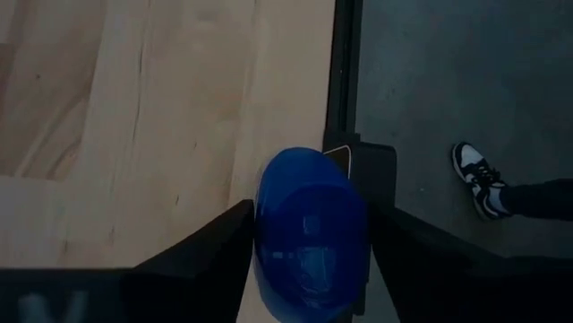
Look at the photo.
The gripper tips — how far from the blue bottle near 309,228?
About 16 millimetres straight-line.
